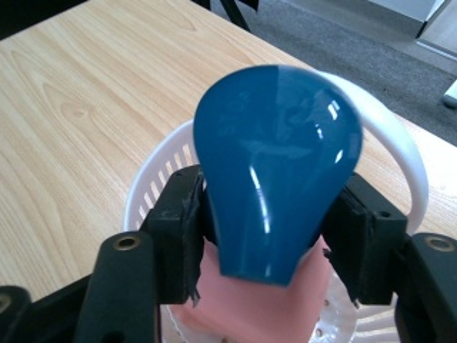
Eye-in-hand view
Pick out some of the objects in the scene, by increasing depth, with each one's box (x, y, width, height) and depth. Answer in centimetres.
1. pink object: [170, 239, 163, 104]; 11.0 cm
2. white plastic basket: [123, 73, 305, 270]; 18.8 cm

